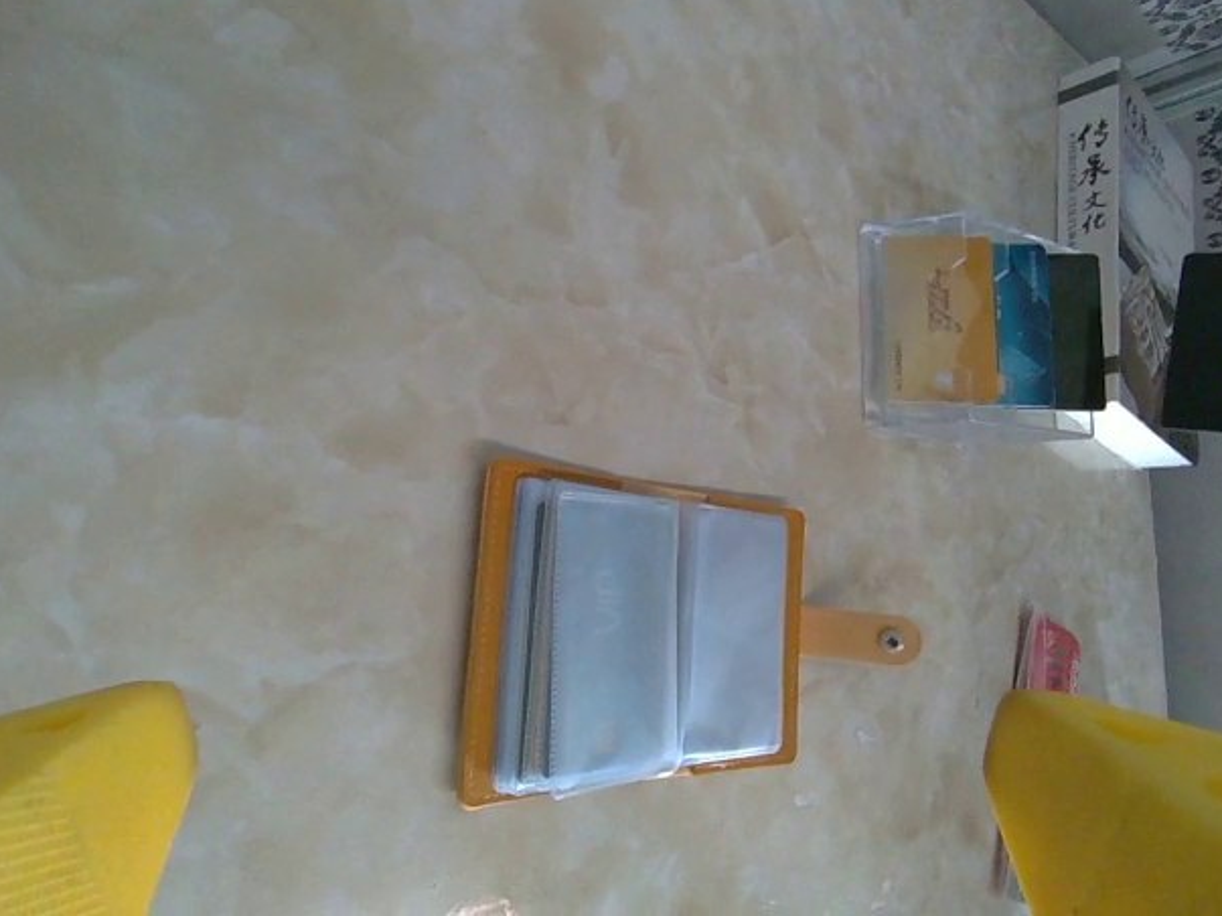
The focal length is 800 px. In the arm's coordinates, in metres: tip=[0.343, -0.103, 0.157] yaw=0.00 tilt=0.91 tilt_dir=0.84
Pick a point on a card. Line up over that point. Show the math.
Card: at (941, 298)
Where the gripper would land: (221, 641)
Gap right in the image ≈ 0.318 m
Gap up in the image ≈ 0.153 m
Image right, in the arm's axes = (cos(yaw), sin(yaw)) = (cos(0.00), sin(0.00)) = (1.000, 0.000)
Image up, in the arm's axes = (-sin(yaw), cos(yaw)) = (0.000, 1.000)
Move = gap right × image right + gap up × image up = 0.318 × (1.000, 0.000) + 0.153 × (0.000, 1.000) = (0.318, 0.153) m
New position = tip + move = (0.343, -0.103) + (0.318, 0.153) = (0.661, 0.050) m
Length of the move = √(0.318² + 0.153²) = 0.353 m
Lined up before moving (within 0.02 m)? 0.353 ≥ 0.02, so no
